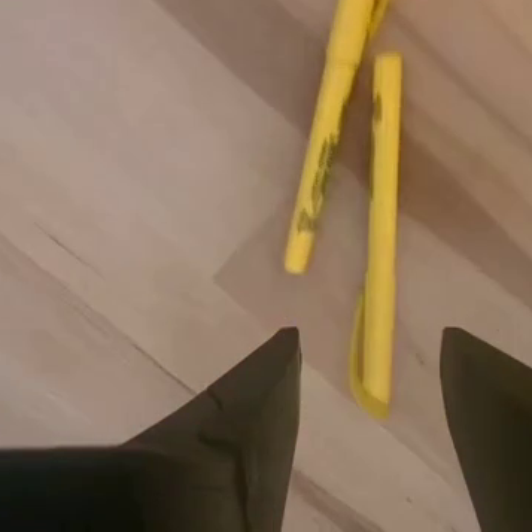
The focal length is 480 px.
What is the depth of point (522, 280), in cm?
18.5
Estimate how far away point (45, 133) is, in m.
0.182
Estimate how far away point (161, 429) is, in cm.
6.2
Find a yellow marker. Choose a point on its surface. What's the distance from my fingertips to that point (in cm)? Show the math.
Where the fingertips would meet: pixel (373, 349), depth ≈ 10.9 cm
Yellow marker: pixel (370, 355), depth ≈ 19.0 cm
Forward = object depth - fingertip depth = 19.0 - 10.9 = 8.1 cm
Right of the fingertips ≈ 0.7 cm
Down from the fingertips ≈ 1.6 cm
Total distance = sqrt(forward^2 + right^2 + down^2) = sqrt(8.1^2 + 0.7^2 + 1.6^2) = 8.3 cm
